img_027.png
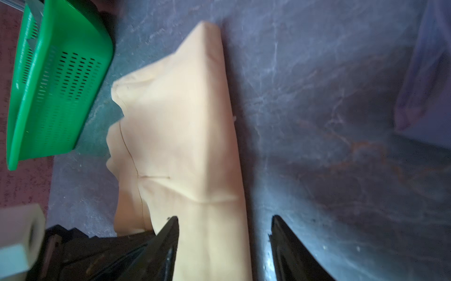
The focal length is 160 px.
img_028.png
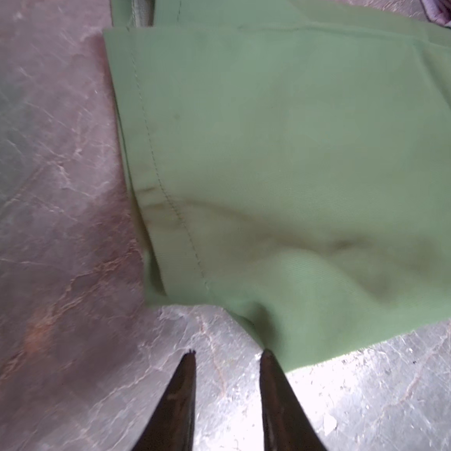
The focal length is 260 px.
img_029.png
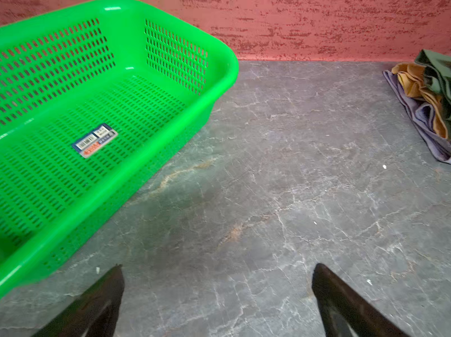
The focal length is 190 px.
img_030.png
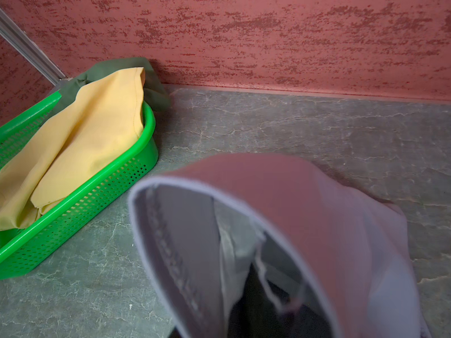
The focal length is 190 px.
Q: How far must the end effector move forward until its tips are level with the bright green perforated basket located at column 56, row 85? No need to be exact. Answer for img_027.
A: ~22 centimetres.
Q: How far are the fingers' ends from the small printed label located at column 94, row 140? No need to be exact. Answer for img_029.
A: ~27 centimetres.
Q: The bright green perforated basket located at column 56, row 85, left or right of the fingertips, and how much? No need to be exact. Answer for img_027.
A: Left: 29 centimetres.
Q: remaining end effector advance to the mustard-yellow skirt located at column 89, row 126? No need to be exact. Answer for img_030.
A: ~28 centimetres.
